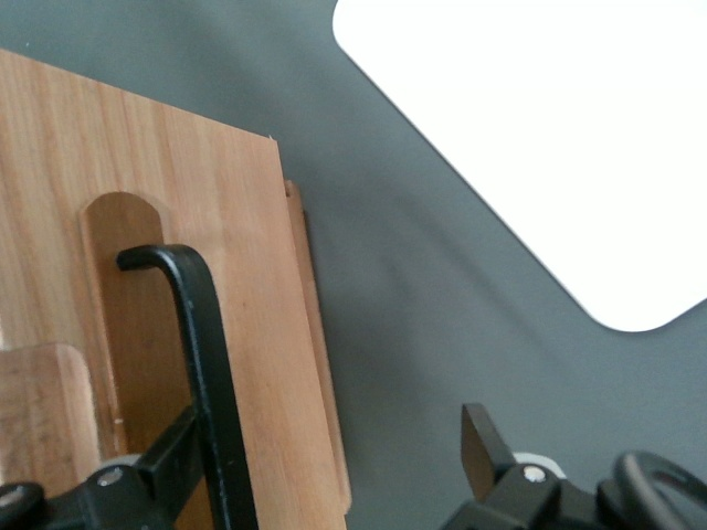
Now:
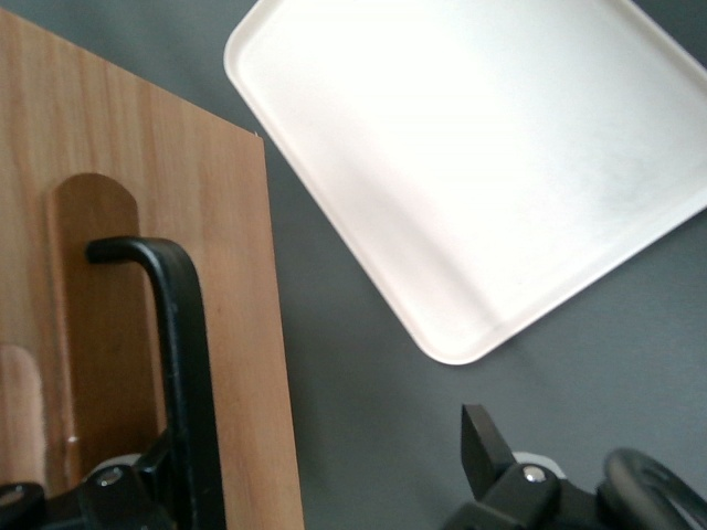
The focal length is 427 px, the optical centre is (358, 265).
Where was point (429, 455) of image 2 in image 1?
[603, 430]
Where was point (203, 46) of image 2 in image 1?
[306, 14]
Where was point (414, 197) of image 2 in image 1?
[571, 148]
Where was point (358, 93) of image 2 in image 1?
[494, 41]
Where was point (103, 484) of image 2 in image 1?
on the gripper
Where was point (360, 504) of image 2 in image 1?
hidden
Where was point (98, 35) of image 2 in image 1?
[190, 20]
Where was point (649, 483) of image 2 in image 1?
on the gripper
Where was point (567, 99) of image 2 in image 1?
out of view
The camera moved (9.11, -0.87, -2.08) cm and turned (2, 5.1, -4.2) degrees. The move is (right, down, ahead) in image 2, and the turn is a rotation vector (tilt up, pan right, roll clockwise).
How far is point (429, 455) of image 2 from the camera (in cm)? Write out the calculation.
Same point in image 1: (603, 430)
Lens distortion: small
With the camera's turn undone = (603, 430) rotated by (-2, -5.1, 4.2) degrees = (545, 455)
Parallax in x = 545 − 429 = 116 px
Pixels from centre = 545 − 358 = 187 px
Depth = (focal length × move right − pixels from centre × move ahead) / parallax = (427 × 9.11 − 187 × (-2.08)) / 116 = (3889.97 − (-388.96)) / 116 = 4278.93 / 116 = 36.9 cm
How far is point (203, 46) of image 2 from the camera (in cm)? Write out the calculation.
Same point in image 1: (306, 14)
Lens distortion: small
With the camera's turn undone = (306, 14) rotated by (-2, -5.1, 4.2) degrees = (286, 26)
Parallax in x = 286 − 203 = 83 px
Pixels from centre = 286 − 358 = -72 px
Depth = (focal length × move right − pixels from centre × move ahead) / parallax = (427 × 9.11 − (-72) × (-2.08)) / 83 = (3889.97 − 149.76) / 83 = 3740.21 / 83 = 45.1 cm
